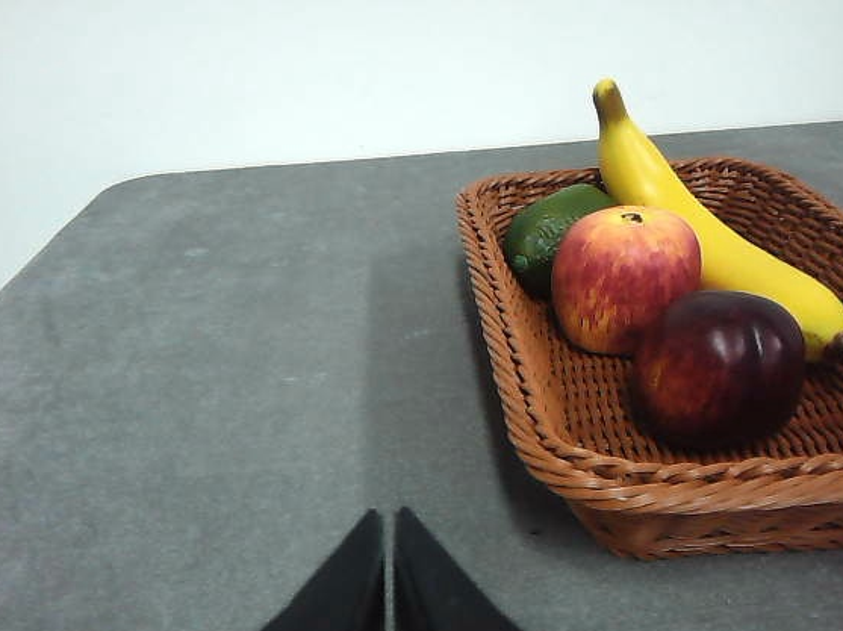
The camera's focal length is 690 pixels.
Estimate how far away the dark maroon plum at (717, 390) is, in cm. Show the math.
Actual size ~ 6.2 cm
Opposite edges: (717, 291), (717, 448)
Size in the image = 448 - 291 = 157 px
Distance = focal length * actual size / size in the image = 690 * 6.2 / 157 = 27.2 cm
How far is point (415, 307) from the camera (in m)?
0.433
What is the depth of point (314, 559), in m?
0.268
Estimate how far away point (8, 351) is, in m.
0.419
